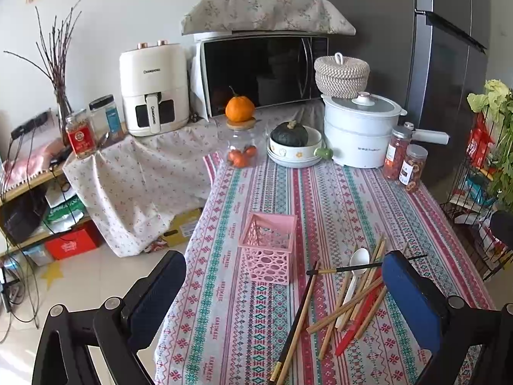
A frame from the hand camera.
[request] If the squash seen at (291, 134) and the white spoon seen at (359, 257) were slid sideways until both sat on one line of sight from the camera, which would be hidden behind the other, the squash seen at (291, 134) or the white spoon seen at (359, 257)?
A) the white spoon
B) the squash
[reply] B
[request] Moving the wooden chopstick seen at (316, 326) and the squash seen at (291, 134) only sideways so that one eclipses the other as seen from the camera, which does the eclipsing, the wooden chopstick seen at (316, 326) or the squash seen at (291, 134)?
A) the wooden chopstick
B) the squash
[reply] A
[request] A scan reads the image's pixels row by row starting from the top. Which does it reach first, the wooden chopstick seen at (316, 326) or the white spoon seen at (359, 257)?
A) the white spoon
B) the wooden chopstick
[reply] A
